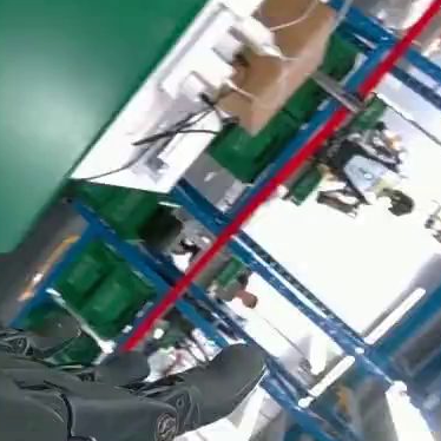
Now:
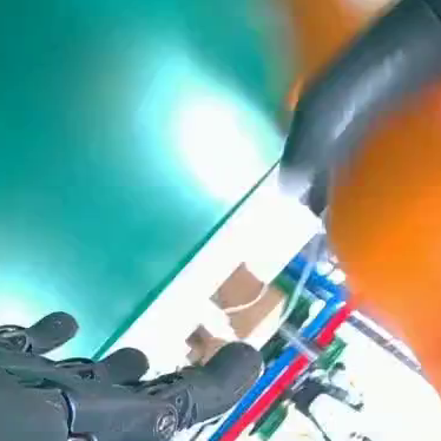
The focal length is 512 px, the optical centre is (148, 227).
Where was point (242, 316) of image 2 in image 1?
[289, 35]
